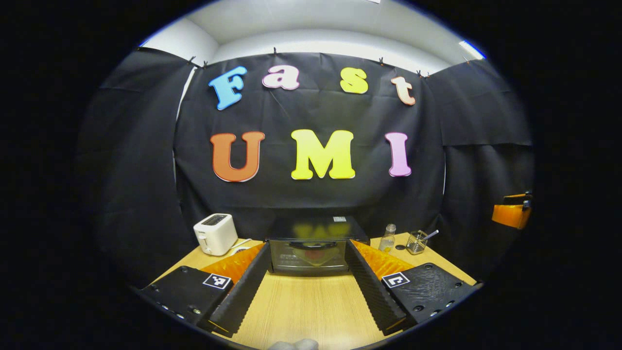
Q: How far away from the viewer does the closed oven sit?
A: 383 millimeters from the camera.
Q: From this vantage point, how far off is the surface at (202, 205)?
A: That's 695 millimeters.
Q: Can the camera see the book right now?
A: No
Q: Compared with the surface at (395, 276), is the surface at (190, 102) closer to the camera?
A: No
